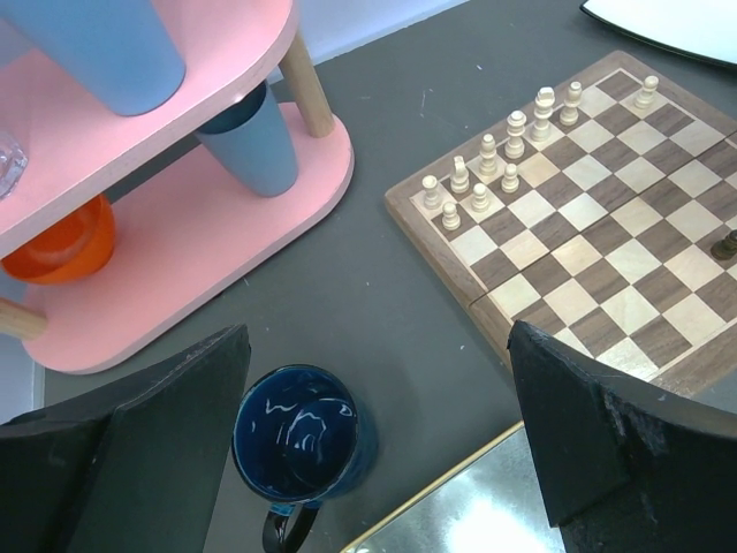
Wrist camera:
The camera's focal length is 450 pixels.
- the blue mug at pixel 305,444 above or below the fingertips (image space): Below.
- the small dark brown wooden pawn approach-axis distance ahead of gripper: 6 inches.
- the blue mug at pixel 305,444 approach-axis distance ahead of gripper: 2 inches.
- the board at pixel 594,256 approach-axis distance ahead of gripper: 7 inches.
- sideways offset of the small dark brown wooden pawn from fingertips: Right 10 inches.
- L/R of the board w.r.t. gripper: Right.
